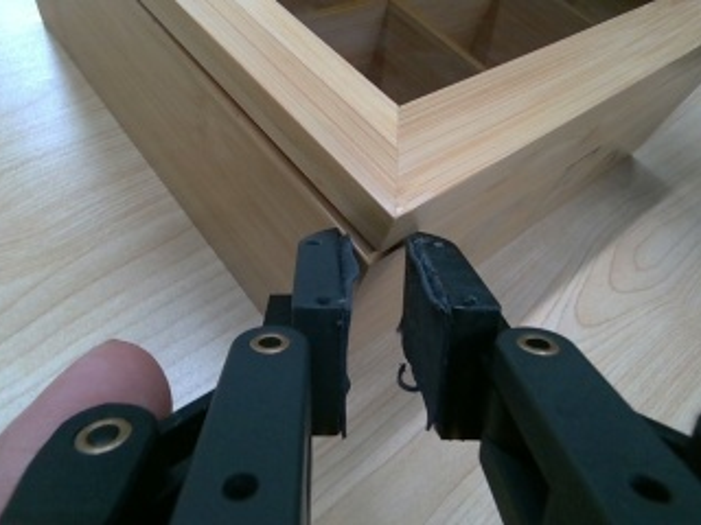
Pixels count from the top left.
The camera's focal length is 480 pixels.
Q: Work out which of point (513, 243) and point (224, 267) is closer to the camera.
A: Point (224, 267)
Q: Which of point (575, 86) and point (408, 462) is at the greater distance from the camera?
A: Point (408, 462)
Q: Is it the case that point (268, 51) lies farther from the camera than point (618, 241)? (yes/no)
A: No
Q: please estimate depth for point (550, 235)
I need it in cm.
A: Around 22.4 cm
